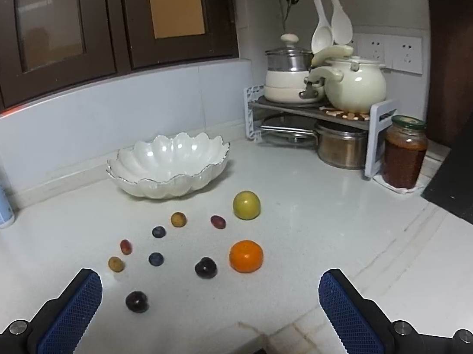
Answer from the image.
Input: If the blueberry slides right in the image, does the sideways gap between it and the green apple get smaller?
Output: Yes
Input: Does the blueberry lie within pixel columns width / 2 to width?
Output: No
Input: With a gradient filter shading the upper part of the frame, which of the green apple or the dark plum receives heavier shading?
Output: The green apple
